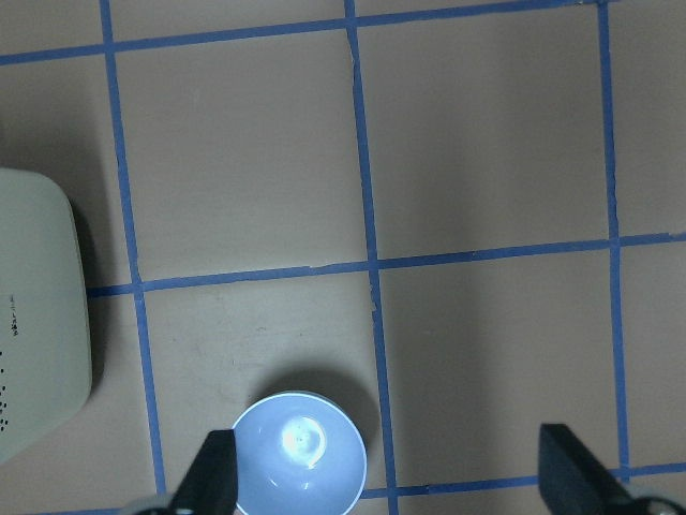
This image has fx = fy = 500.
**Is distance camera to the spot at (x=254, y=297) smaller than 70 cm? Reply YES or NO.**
YES.

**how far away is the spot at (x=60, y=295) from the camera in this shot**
The spot at (x=60, y=295) sits 45.2 cm from the camera.

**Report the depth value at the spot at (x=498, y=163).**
From where the picture was taken, the spot at (x=498, y=163) is about 48.5 cm away.

